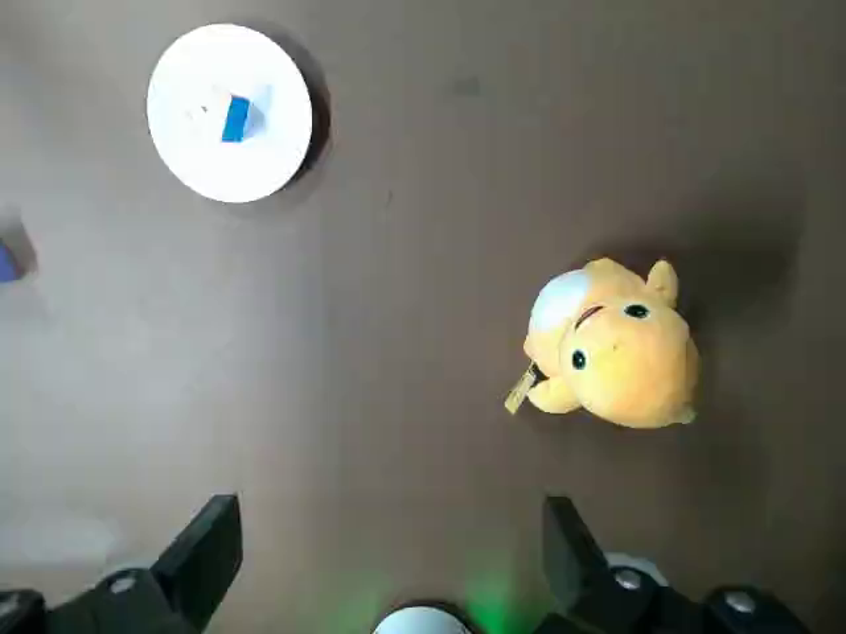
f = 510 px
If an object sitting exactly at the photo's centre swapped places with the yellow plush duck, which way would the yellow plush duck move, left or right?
left

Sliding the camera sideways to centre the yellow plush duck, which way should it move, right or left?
right

